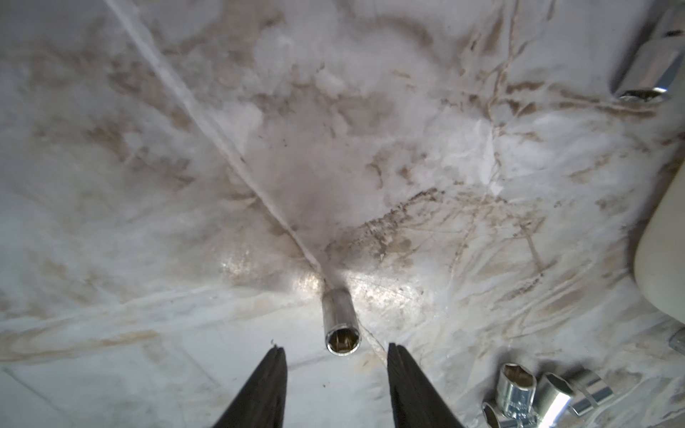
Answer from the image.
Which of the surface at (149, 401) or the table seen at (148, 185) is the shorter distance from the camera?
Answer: That's the table seen at (148, 185).
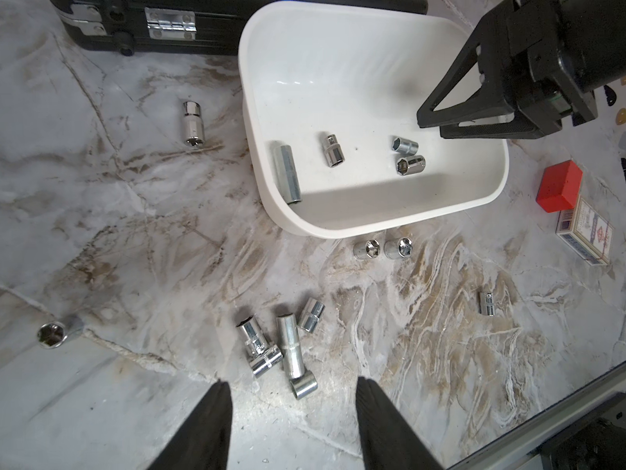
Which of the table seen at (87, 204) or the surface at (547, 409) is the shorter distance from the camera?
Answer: That's the table seen at (87, 204).
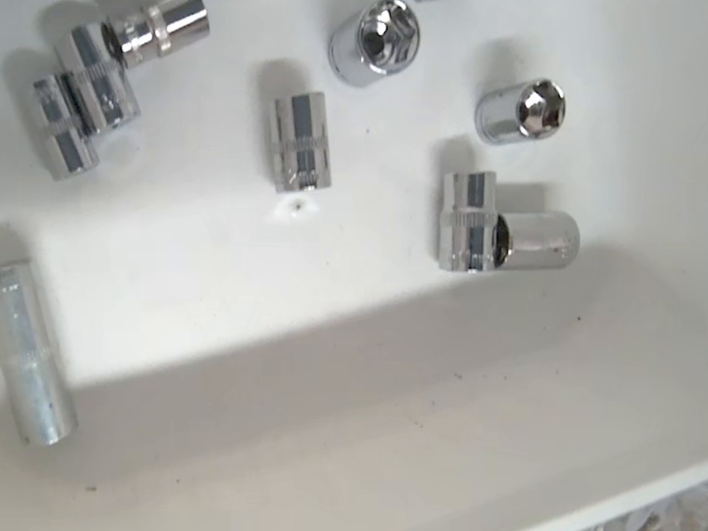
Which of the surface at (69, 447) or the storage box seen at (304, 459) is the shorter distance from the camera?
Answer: That's the surface at (69, 447).
